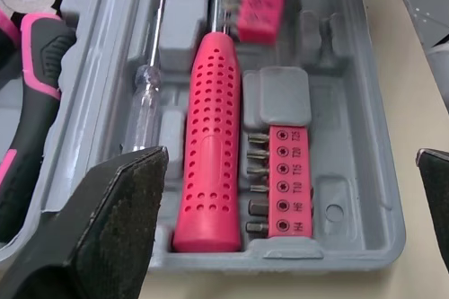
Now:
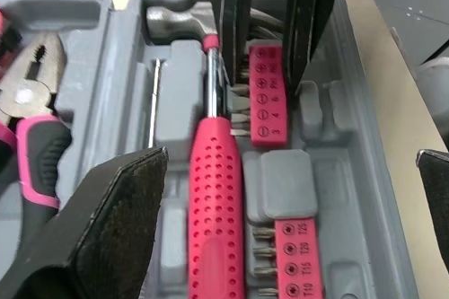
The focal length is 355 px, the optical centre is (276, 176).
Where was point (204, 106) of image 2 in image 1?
[208, 22]
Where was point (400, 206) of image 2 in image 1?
[389, 134]
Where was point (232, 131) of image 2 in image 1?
[234, 46]
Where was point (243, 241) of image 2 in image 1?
[238, 146]
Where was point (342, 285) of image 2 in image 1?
[329, 196]
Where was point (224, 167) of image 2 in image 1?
[225, 75]
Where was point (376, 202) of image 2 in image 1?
[367, 120]
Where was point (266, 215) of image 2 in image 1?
[262, 121]
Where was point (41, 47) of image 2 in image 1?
out of view
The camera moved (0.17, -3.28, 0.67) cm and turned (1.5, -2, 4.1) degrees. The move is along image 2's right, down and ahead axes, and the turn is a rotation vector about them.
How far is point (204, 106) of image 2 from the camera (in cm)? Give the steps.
In image 1: (208, 22)
Lens distortion: small
Corrected for the turn = (208, 22) rotated by (-1.5, 2, -4.1) degrees = (211, 39)
Disparity in y = 39 - 106 = -67 px
Pixels from centre = 39 - 176 = -137 px
Depth = (focal length * move down - pixels from centre * move ahead) / disparity = (355 * (-3.28) - (-137) * 0.67) / (-67) = (-1164.4 - (-91.79)) / (-67) = -1072.61 / (-67) = 16.0 cm
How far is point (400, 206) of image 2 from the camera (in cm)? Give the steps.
In image 1: (389, 134)
Lens distortion: small
Corrected for the turn = (389, 134) rotated by (-1.5, 2, -4.1) degrees = (399, 134)
Disparity in y = 134 - 206 = -72 px
Pixels from centre = 134 - 176 = -42 px
Depth = (focal length * move down - pixels from centre * move ahead) / disparity = (355 * (-3.28) - (-42) * 0.67) / (-72) = (-1164.4 - (-28.14)) / (-72) = -1136.26 / (-72) = 15.8 cm
